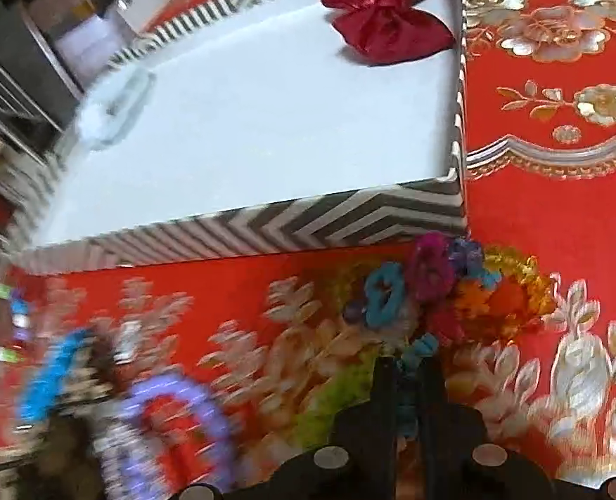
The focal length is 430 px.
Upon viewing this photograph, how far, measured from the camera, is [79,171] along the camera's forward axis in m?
0.341

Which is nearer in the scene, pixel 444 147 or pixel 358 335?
pixel 358 335

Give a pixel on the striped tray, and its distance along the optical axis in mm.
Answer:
[280,225], 162 mm

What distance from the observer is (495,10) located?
8.44 inches

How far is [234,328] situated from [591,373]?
0.139 m

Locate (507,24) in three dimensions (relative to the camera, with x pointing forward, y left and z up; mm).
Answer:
(203, -106, 130)

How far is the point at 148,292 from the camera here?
0.222 meters

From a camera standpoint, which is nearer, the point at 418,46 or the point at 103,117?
the point at 418,46

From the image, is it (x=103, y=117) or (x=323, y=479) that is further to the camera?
(x=103, y=117)

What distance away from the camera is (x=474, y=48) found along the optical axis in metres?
0.203

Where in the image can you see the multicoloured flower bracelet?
[449,286]

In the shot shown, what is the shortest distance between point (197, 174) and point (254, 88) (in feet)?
0.229

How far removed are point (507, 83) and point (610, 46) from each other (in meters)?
0.065

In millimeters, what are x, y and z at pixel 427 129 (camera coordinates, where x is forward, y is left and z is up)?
(183, -52, 54)

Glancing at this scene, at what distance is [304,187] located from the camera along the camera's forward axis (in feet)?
0.661

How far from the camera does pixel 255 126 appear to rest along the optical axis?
0.802 feet

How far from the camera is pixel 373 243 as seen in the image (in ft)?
0.546

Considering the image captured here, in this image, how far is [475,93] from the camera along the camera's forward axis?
18.6 centimetres
